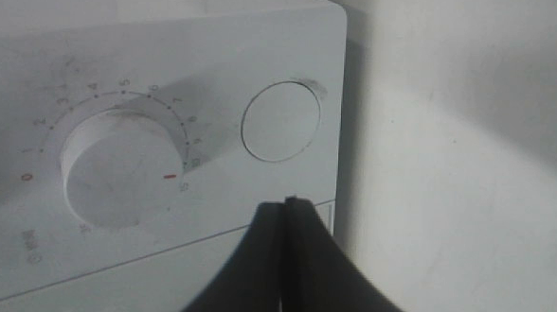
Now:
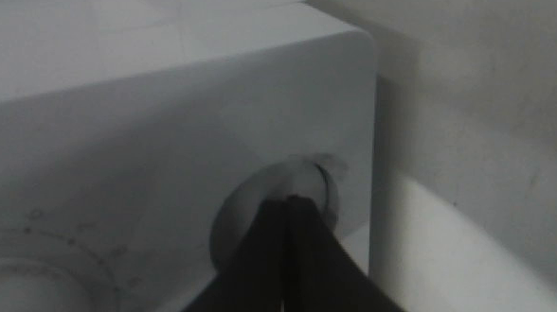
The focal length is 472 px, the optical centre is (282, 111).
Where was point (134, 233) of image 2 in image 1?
[200, 109]
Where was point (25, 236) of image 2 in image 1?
[147, 100]
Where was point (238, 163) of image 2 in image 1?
[261, 77]
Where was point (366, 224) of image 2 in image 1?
[336, 133]
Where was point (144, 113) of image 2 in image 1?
[214, 39]
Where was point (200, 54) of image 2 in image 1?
[245, 10]
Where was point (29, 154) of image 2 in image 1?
[156, 53]
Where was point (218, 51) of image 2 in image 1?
[255, 10]
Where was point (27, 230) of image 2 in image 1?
[149, 96]
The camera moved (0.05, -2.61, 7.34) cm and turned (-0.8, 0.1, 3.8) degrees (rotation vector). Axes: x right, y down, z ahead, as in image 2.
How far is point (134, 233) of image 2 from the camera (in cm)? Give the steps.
Match in image 1: (200, 109)
Lens distortion: small
Without the rotation = (200, 109) rotated by (0.8, -0.1, -3.8) degrees = (199, 108)
Shift in y = 108 - 233 = -125 px
Pixels from centre = 108 - 111 = -3 px
Depth = (focal length · move down - pixels from centre · move ahead) / shift = (472 · (-2.61) - (-3) · 7.34) / (-125) = (-1231.92 - (-22.02)) / (-125) = -1209.9 / (-125) = 9.7 cm
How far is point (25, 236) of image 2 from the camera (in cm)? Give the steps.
Match in image 1: (147, 100)
Lens distortion: small
Without the rotation = (147, 100) rotated by (0.8, -0.1, -3.8) degrees = (145, 102)
Shift in y = 102 - 236 = -134 px
Pixels from centre = 102 - 111 = -9 px
Depth = (focal length · move down - pixels from centre · move ahead) / shift = (472 · (-2.61) - (-9) · 7.34) / (-134) = (-1231.92 - (-66.06)) / (-134) = -1165.86 / (-134) = 8.7 cm
